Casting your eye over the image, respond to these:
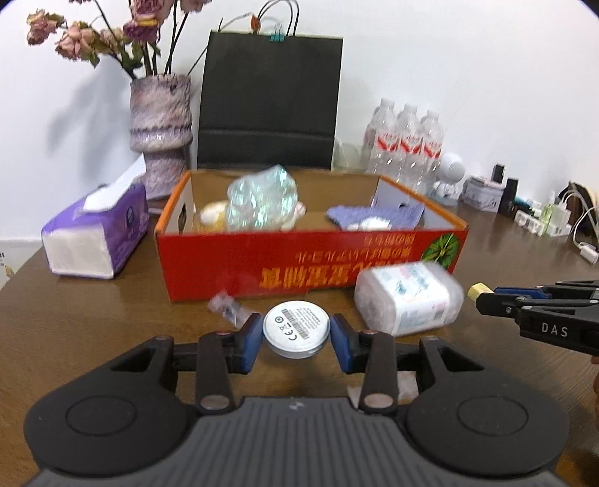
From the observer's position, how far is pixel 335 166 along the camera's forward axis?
591 mm

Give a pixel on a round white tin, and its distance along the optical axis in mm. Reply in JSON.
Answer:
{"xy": [297, 329], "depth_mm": 137}

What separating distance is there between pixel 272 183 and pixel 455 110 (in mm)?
641

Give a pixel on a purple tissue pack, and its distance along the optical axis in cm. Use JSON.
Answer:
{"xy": [94, 232], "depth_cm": 22.7}

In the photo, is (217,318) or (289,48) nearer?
(217,318)

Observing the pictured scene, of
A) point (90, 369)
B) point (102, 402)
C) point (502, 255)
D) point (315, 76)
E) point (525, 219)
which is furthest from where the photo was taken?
point (525, 219)

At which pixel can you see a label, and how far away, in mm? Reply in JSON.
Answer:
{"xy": [406, 300], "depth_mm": 202}

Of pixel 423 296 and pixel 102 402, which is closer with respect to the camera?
pixel 102 402

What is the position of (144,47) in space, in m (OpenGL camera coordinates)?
(-0.264, 0.352, -0.328)

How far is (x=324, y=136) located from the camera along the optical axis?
486 mm

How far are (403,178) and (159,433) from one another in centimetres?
67.0

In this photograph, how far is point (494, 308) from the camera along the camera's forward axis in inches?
7.34

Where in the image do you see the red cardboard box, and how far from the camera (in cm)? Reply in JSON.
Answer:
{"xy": [311, 259], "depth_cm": 24.5}

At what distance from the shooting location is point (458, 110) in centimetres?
58.7

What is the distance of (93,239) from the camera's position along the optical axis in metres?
0.230

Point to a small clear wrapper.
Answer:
[225,309]

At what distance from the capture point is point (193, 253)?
21.6 cm

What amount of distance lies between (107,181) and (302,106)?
1.660 ft

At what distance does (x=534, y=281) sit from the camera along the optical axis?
327 millimetres

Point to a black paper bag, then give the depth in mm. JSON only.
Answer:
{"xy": [270, 101], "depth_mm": 452}

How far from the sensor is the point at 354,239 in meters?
0.245

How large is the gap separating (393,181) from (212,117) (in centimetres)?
33.7

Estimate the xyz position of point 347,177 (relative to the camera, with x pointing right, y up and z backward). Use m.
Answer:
(0.084, 0.124, -0.454)
